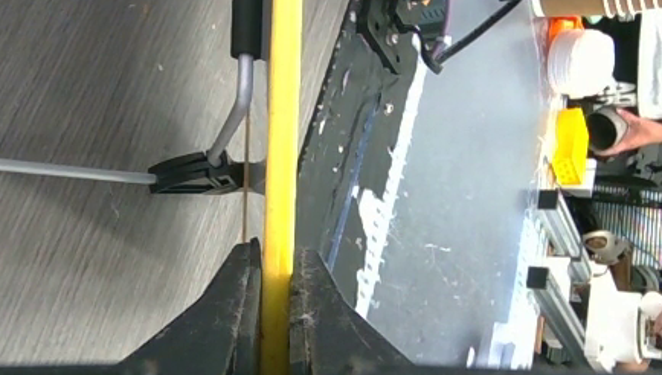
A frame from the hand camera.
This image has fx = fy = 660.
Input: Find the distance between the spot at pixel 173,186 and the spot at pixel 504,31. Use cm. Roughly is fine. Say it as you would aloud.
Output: sixty centimetres
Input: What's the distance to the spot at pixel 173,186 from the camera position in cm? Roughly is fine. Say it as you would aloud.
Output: thirty-two centimetres
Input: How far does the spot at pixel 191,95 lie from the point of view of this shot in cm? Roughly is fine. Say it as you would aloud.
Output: thirty-five centimetres
